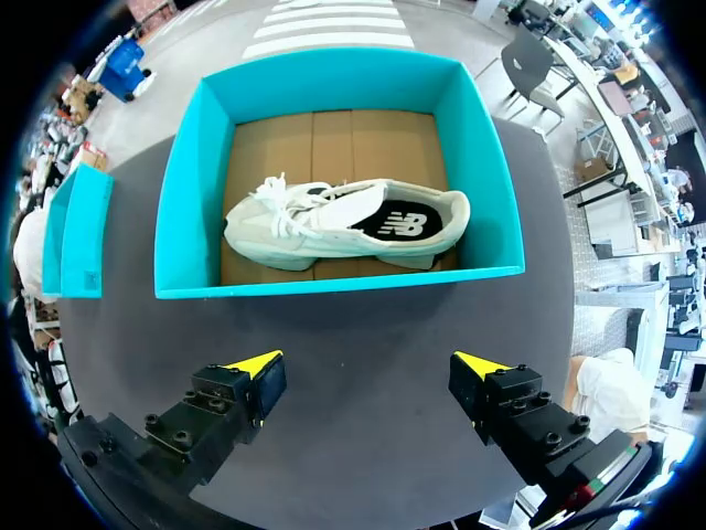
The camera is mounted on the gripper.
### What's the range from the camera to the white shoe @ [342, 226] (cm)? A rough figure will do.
20 cm

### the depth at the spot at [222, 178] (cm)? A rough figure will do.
29 cm

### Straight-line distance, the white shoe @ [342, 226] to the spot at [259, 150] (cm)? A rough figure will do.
24 cm

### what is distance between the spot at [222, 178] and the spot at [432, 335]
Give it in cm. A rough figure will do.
40 cm

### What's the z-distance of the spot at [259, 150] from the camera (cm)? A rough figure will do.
31 cm

